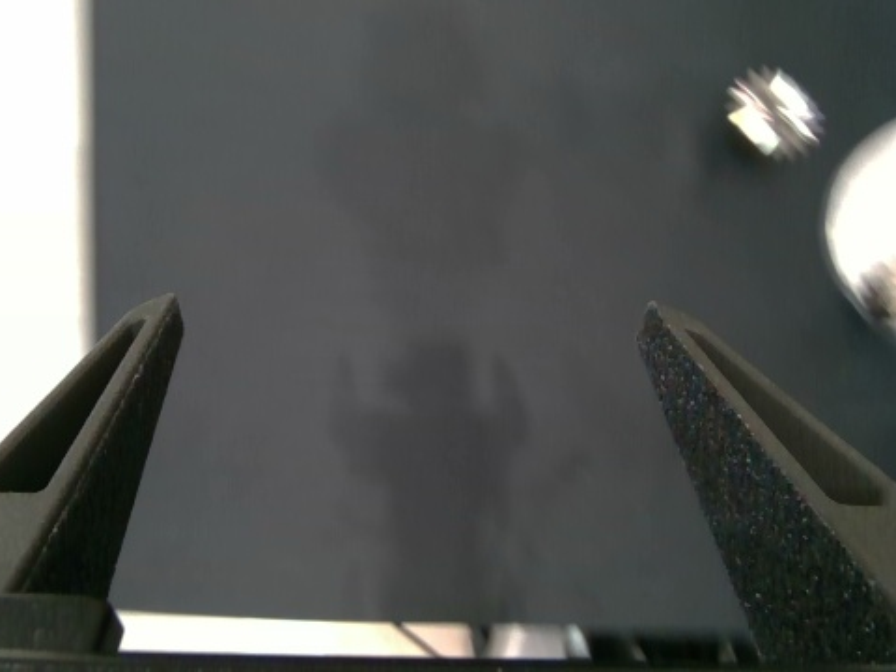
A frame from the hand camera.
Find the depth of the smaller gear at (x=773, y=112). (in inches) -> Estimated at 14.3 in.
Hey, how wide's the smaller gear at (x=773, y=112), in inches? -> About 1.7 in, judging by the image.
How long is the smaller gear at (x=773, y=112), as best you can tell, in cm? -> Roughly 6.1 cm at its longest.
